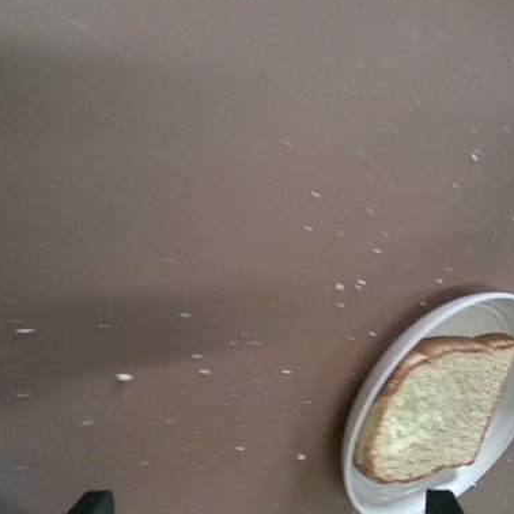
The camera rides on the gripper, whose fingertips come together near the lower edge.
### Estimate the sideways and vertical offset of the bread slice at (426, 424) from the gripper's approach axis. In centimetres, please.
Shift 9.8 centimetres to the right and 4.5 centimetres down.

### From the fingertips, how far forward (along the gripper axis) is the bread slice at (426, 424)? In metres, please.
About 0.214 metres along the axis.

